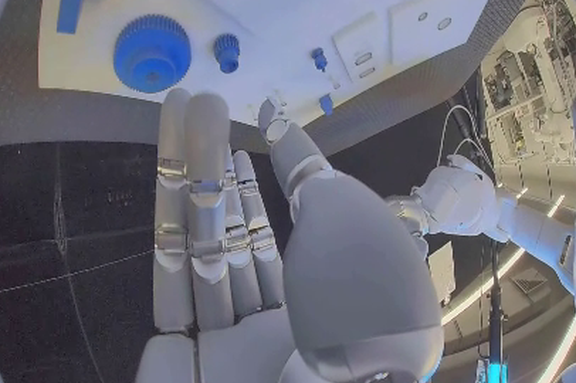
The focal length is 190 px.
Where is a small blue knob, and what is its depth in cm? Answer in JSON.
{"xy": [227, 51], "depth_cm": 13.0}
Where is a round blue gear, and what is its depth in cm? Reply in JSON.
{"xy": [151, 53], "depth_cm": 9.2}
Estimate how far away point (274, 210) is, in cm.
105.2
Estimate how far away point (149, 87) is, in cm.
11.1
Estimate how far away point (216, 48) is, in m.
0.13
